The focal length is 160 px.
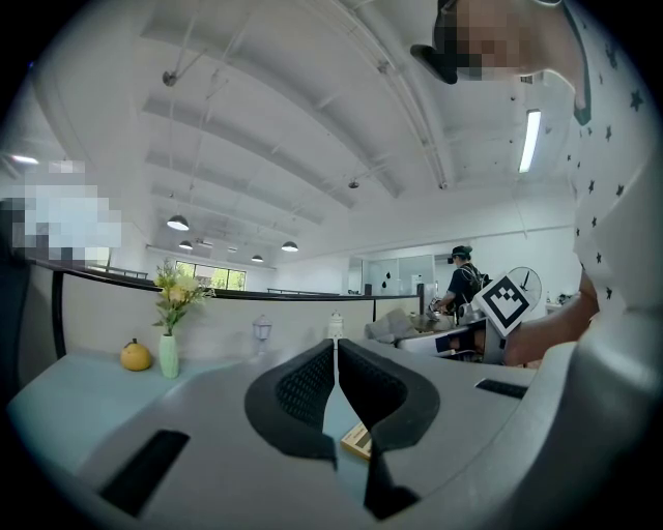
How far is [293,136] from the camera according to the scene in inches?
90.96

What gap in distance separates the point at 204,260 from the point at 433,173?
668.9cm

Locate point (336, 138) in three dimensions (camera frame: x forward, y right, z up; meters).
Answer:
(2.119, 0.056, 1.996)

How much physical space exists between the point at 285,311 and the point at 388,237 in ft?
11.559

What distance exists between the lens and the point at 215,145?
2.212 m

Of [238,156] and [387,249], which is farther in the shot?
[387,249]

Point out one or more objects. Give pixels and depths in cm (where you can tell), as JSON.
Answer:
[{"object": "little lantern", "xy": [261, 332], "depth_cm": 48.9}, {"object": "yellow fruit", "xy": [136, 355]}, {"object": "strip light", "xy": [530, 140]}, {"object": "person", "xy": [465, 281]}, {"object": "low partition", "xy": [105, 312]}]

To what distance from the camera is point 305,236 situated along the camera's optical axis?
585.3cm

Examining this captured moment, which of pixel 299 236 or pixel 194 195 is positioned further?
pixel 299 236

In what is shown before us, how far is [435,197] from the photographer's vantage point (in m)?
3.012

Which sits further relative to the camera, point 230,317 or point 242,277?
point 242,277

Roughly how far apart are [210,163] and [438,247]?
606.9cm

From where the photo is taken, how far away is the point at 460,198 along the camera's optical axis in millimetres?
2623

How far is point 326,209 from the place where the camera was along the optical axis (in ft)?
15.550

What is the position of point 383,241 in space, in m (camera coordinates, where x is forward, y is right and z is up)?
(3.785, 1.275, 0.527)

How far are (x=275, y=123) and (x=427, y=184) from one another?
3.427 m

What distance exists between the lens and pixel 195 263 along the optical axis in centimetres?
421.0

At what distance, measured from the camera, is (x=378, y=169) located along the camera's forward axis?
2.730 m
